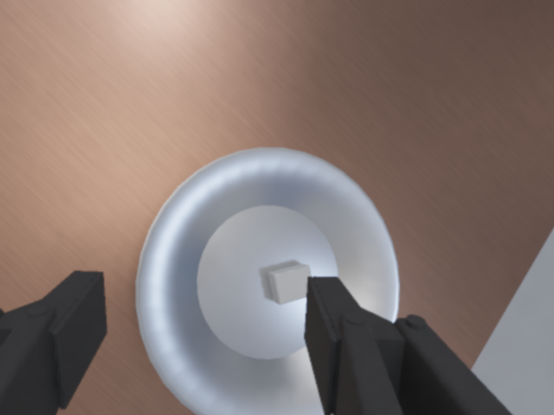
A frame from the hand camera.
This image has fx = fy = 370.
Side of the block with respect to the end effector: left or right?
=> Right.
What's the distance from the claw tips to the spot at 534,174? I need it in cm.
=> Around 36.1 cm.
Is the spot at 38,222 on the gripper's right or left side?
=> Left.
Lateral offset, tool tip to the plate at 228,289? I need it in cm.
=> 0.4 cm to the right.
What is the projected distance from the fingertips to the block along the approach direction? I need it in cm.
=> Around 12.2 cm.
